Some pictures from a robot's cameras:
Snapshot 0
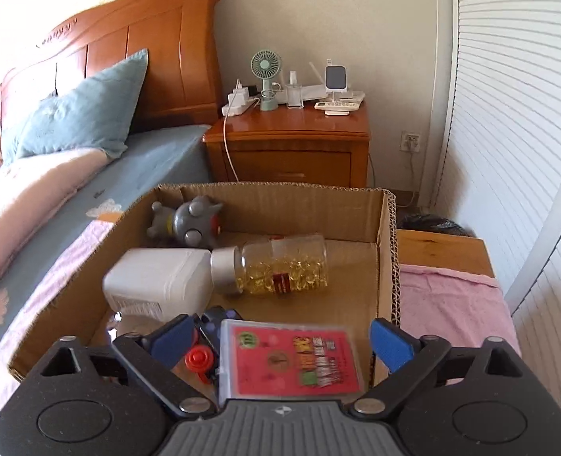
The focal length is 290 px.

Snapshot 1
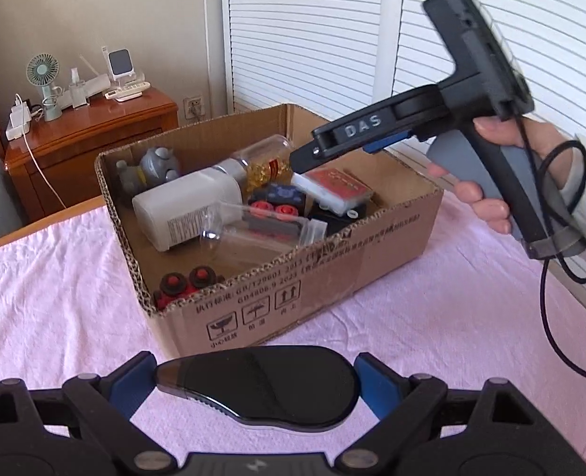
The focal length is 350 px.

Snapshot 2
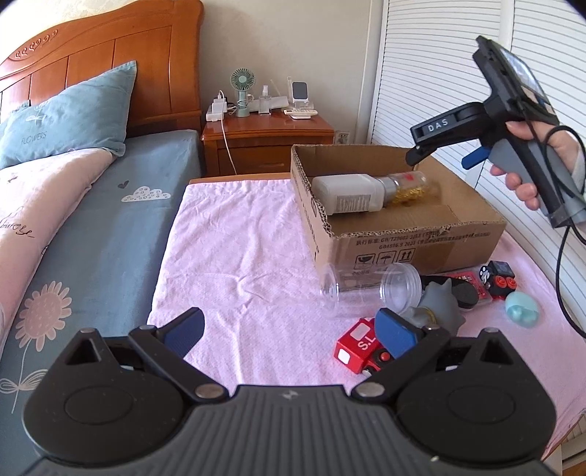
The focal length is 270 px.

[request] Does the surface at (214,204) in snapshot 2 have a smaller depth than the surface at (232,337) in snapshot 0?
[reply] No.
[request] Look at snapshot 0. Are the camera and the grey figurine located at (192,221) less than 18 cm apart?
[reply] No.
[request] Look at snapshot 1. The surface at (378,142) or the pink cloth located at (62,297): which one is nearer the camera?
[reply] The surface at (378,142).
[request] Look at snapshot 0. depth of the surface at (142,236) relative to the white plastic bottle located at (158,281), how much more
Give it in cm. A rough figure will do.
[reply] 9 cm.
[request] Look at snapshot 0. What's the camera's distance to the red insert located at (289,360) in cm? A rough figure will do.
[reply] 16 cm.
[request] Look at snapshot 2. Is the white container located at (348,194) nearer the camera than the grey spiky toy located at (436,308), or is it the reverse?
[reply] The grey spiky toy.
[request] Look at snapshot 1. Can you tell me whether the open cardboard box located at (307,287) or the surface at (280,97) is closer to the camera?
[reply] The open cardboard box located at (307,287).
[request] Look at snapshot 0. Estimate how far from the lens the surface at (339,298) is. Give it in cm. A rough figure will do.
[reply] 24 cm.
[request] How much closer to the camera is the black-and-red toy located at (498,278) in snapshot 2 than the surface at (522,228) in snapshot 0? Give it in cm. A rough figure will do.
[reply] 21 cm.
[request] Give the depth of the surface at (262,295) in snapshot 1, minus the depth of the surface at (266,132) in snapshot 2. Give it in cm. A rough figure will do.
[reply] -68 cm.
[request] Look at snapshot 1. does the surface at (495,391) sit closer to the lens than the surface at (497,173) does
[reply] Yes.
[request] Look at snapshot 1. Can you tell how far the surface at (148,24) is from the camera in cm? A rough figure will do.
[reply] 100 cm.
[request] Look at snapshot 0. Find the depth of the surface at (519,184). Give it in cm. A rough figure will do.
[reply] 48 cm.
